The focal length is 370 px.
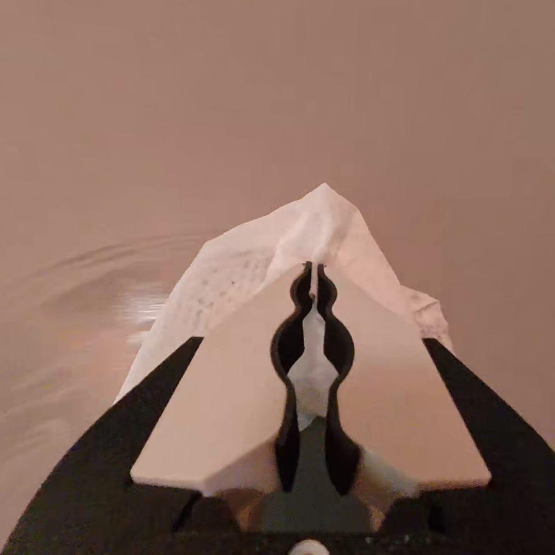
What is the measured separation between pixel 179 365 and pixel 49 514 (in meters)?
0.036

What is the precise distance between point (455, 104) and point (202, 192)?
0.126 metres

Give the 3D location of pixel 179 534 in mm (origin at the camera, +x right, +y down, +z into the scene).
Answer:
(-14, 38, 53)

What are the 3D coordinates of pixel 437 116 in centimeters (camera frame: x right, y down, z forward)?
(7.7, -7.4, 17.7)

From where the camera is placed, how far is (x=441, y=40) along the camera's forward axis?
0.620ft

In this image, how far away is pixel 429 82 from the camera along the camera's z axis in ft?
0.598

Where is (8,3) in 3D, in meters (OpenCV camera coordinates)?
(-0.115, -0.117, 0.187)

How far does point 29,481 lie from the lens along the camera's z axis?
13.3cm

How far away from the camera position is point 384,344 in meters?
0.090

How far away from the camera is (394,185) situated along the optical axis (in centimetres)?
16.7

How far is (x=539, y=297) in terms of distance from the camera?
154 mm

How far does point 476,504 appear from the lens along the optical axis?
2.17 inches

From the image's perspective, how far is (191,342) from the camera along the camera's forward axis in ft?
0.318

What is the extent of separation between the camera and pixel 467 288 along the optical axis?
155mm
